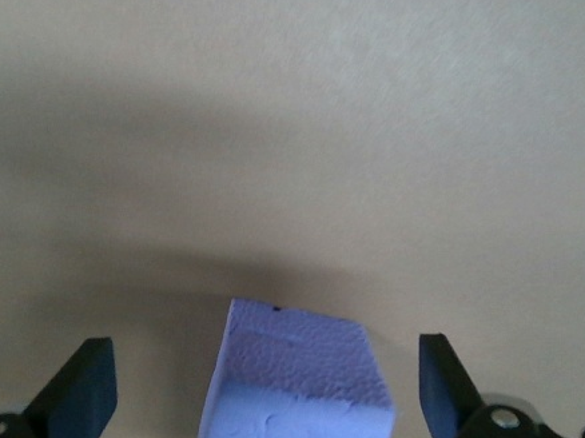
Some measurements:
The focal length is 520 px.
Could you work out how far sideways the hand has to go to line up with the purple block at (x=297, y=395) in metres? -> right 0.009 metres
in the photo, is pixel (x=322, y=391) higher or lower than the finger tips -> lower
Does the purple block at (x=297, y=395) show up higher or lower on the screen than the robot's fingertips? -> lower
